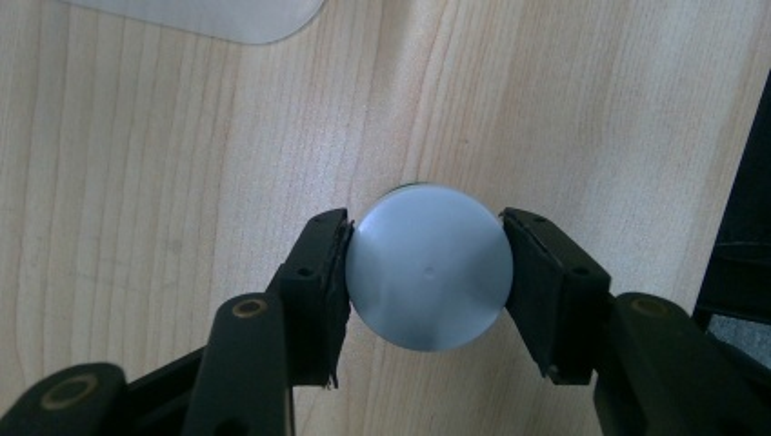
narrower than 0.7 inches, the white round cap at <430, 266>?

no

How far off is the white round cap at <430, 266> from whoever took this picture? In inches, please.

about 3.5 inches

